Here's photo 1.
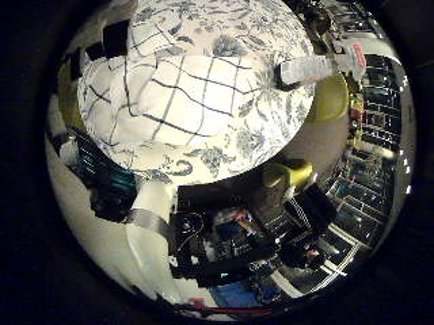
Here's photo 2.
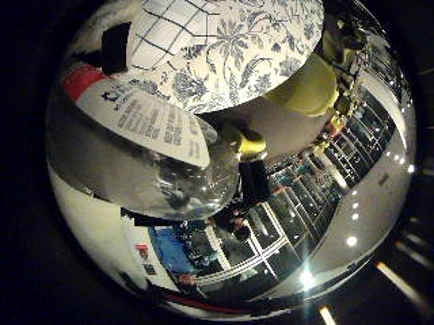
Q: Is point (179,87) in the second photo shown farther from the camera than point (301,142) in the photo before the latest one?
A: no
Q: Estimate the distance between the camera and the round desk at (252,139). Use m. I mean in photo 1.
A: 0.265 meters
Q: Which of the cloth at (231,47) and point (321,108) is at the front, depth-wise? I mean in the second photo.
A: the cloth at (231,47)
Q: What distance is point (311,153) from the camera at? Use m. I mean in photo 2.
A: 4.235 meters
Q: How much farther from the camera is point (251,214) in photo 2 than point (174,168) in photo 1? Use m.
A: 3.191 meters
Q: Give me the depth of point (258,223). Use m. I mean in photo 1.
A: 0.847 meters
